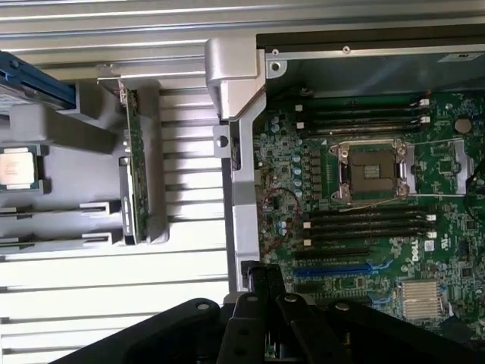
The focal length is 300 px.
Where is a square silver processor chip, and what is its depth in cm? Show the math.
Pixel: (17, 168)
Edges: (18, 148), (18, 189)
Apparent size = 189 - 148 = 41 px
True size ~ 5.0 cm
Distance = focal length * true size / apparent size = 300 * 5.0 / 41 = 36.6 cm
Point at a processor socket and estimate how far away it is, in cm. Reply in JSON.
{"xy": [371, 171], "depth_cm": 35.8}
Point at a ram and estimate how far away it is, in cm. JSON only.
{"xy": [59, 212], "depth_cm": 36.1}
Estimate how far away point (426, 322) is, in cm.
36.4
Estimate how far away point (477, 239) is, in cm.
36.3
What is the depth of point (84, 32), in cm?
37.6
